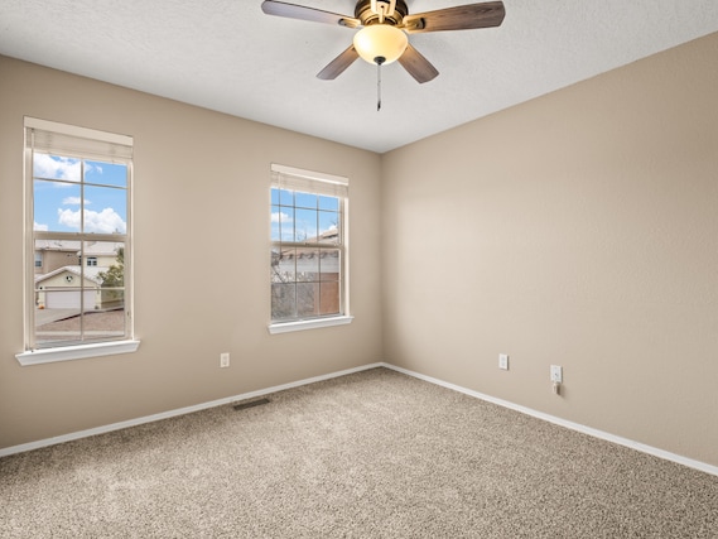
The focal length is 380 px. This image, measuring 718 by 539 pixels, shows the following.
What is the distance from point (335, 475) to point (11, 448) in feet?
6.87

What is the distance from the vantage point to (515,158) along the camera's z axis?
319cm

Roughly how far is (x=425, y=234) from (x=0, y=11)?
3432 millimetres

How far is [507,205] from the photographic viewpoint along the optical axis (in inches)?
128

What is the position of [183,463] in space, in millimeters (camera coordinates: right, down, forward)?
(-1079, 1194, 2304)

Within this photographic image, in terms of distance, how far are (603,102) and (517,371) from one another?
2.12 meters

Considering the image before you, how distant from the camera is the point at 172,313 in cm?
302

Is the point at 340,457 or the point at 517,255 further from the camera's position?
the point at 517,255

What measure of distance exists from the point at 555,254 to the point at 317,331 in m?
2.33

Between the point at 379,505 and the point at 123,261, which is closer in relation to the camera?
the point at 379,505

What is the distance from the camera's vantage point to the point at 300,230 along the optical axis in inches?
155

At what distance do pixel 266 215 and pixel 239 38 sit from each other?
1.60 metres

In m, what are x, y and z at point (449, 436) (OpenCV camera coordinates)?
(0.65, 1.19, 2.70)

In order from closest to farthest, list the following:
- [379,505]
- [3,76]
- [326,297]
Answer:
[379,505]
[3,76]
[326,297]

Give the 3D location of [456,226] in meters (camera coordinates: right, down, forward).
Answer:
(0.94, -0.42, 3.68)

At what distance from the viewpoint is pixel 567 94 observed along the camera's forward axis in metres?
2.85

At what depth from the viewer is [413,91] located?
9.50 feet

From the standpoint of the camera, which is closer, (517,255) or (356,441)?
(356,441)

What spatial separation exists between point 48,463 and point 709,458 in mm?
3961

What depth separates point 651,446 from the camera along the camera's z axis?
2457 mm

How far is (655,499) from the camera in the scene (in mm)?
1982

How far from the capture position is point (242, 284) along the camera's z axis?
3.42 m

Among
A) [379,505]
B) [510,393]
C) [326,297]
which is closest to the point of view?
[379,505]
